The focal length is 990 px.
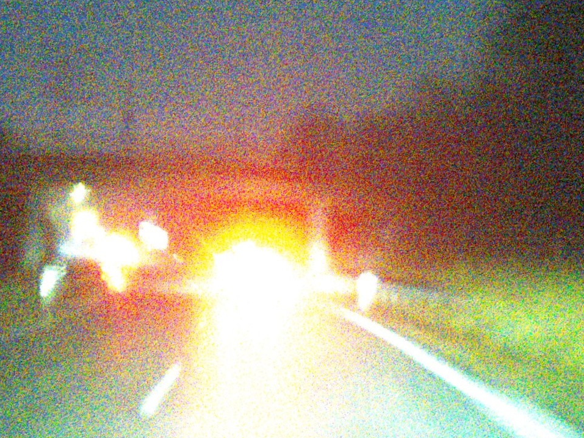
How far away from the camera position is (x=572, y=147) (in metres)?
25.6

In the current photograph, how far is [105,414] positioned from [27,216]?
39833 mm

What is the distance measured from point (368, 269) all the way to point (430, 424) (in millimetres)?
21342

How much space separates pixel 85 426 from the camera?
9.04m

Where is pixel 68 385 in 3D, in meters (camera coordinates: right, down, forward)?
(-2.72, 1.94, 11.94)

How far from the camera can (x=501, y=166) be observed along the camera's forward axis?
3312cm

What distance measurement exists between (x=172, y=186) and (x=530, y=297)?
30640 millimetres

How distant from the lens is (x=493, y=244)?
32.6m

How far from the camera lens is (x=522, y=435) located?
8904 mm

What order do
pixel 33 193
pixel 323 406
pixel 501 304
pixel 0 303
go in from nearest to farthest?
pixel 323 406 → pixel 501 304 → pixel 0 303 → pixel 33 193

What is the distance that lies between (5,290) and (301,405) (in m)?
25.5

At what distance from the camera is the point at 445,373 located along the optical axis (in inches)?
535

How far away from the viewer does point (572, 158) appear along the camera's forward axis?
2601 centimetres

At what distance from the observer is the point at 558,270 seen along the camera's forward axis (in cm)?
2585

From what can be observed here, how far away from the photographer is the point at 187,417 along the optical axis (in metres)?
9.72

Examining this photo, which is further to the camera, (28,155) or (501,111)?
(28,155)

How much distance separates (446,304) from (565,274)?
15.8 ft

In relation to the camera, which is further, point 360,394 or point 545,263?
point 545,263

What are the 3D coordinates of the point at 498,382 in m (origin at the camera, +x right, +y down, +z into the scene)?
(2.60, 1.96, 12.30)

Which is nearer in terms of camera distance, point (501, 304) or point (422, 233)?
point (501, 304)

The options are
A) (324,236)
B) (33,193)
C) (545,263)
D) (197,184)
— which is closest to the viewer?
(545,263)

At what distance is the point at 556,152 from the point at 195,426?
63.6 ft

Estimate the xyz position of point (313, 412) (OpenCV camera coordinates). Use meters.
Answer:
(0.21, 1.86, 9.87)
